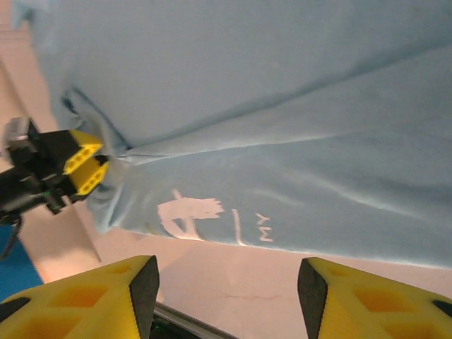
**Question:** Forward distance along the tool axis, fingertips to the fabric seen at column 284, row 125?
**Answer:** 109 mm or so.

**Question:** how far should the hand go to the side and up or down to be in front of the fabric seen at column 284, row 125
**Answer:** 38 mm right and 16 mm up.

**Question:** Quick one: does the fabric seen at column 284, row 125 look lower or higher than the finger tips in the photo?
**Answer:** In the photo, the fabric seen at column 284, row 125 appears higher than the finger tips.

